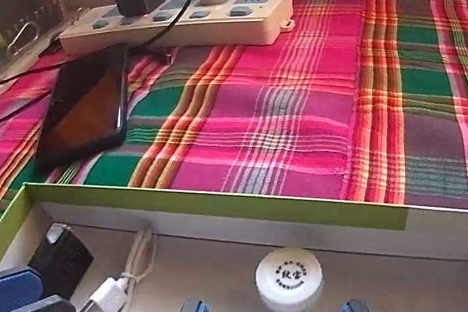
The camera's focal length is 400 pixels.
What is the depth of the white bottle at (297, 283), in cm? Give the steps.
Actual span: about 2.7 cm
Opposite edges: (255, 283), (323, 283)
Span in pixels = 323 - 255 = 68 px
Distance from the camera = focal length * actual span / span in pixels = 400 * 2.7 / 68 = 15.9 cm
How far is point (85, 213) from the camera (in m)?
0.207
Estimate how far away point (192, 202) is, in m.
0.179
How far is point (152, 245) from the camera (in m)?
0.203
